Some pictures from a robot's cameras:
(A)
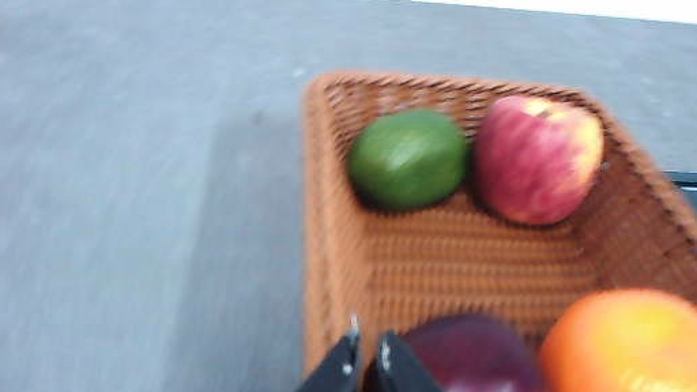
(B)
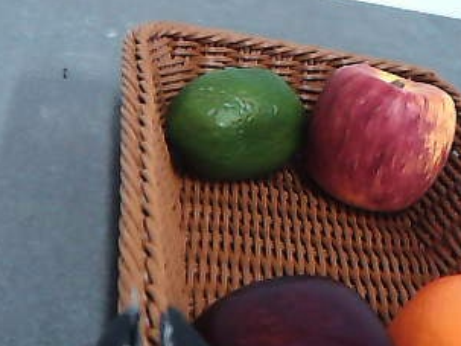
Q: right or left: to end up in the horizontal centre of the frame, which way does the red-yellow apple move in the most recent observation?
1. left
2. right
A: 1
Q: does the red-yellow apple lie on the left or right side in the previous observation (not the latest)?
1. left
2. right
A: 2
